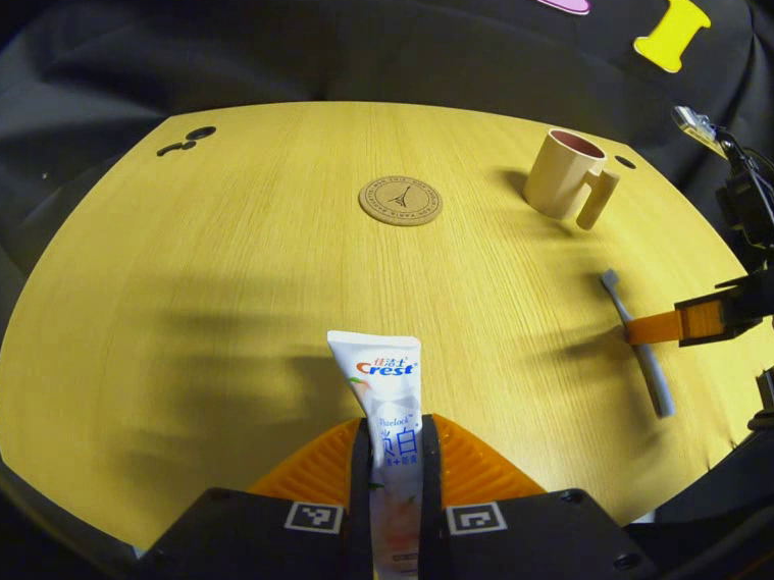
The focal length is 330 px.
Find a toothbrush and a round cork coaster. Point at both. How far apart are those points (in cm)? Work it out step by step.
Toothbrush: at (653, 379), depth ≈ 22.6 cm
Round cork coaster: at (401, 201), depth ≈ 34.2 cm
Difference across the image ≈ 31.3 cm
Depth difference = 34.2 − 22.6 = 11.6 cm
Straight-line distance = √(difference across the image² + depth difference²) = √(31.3² + 11.6²) = 33.4 cm
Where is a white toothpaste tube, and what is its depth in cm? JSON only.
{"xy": [389, 391], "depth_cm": 13.2}
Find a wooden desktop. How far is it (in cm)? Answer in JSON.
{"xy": [207, 311], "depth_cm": 22.9}
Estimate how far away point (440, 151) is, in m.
0.437
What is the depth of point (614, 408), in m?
0.212
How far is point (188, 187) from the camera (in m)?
0.326
